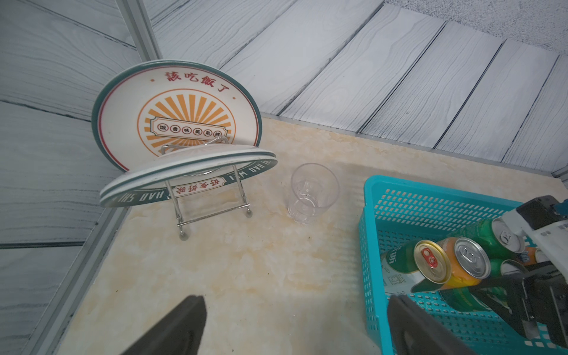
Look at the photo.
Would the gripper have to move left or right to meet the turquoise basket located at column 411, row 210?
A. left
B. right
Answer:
B. right
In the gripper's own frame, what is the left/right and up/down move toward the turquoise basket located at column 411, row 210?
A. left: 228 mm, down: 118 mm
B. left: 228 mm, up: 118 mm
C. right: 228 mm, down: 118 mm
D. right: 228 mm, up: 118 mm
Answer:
C. right: 228 mm, down: 118 mm
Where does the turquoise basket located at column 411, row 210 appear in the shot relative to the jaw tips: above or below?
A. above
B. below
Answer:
A. above
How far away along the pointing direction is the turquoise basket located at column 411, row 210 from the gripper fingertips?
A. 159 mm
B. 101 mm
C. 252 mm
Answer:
C. 252 mm
